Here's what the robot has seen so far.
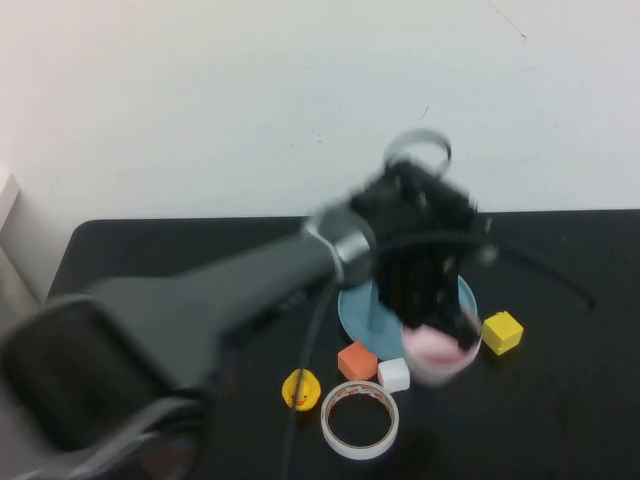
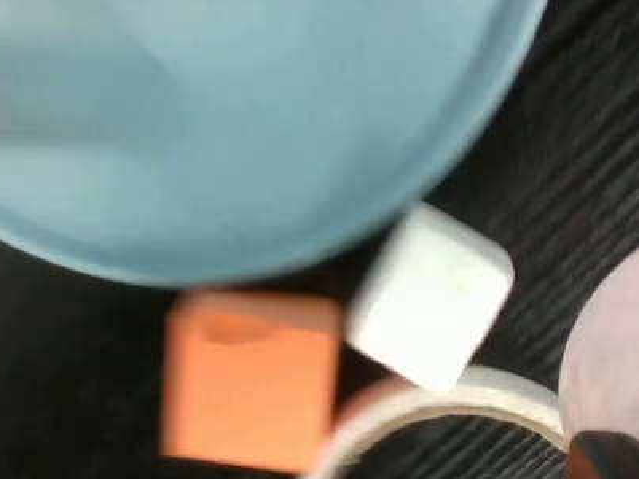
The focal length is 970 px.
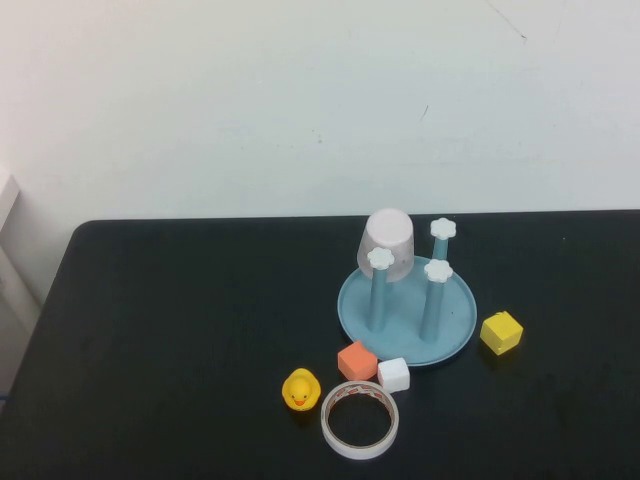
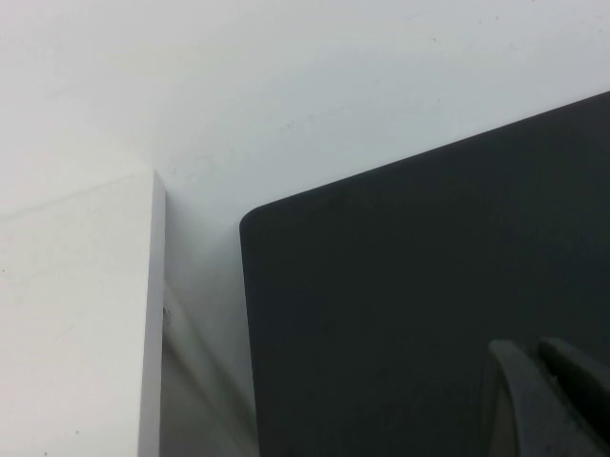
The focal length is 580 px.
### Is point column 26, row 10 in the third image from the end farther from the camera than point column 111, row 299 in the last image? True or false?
False

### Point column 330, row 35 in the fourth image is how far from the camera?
Approx. 24.7 inches

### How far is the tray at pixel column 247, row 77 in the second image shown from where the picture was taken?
Approx. 11.0 inches

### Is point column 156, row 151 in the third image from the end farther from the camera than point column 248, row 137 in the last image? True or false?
False

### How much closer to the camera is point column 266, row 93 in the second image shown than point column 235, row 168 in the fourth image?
17.3 inches

